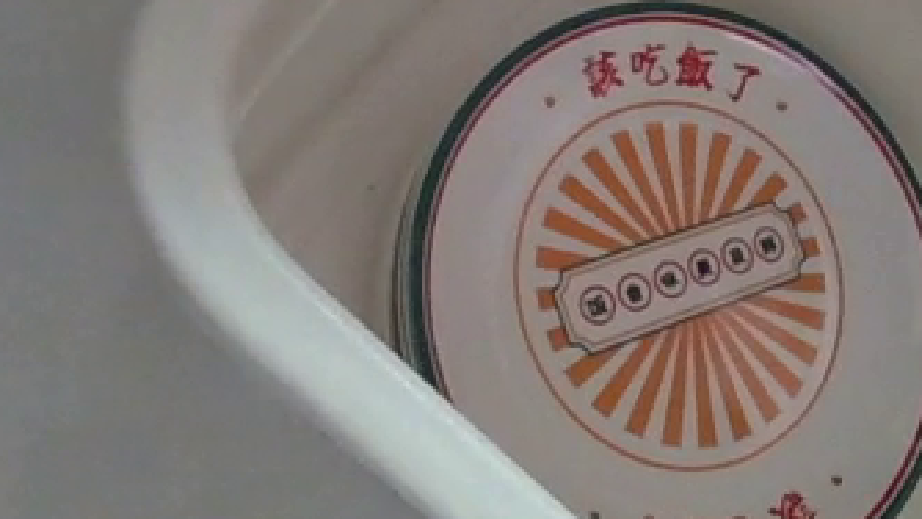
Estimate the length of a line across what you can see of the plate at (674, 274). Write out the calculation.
Actual span ≈ 17.7 cm
Edge pixels: (478, 91), (916, 479)
Span in pixels = sqrt((916 - 478)^2 + (479 - 91)^2) = 585 px
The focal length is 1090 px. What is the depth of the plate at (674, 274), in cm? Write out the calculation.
Distance from the camera = focal length * actual span / span in pixels = 1090 * 17.7 / 585 = 33.0 cm
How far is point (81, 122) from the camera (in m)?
0.310
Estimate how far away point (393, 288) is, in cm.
30.6
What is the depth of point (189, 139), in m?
0.147
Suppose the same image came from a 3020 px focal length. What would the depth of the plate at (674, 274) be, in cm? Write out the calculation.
Distance from the camera = focal length * actual span / span in pixels = 3020 * 17.7 / 585 = 91.4 cm
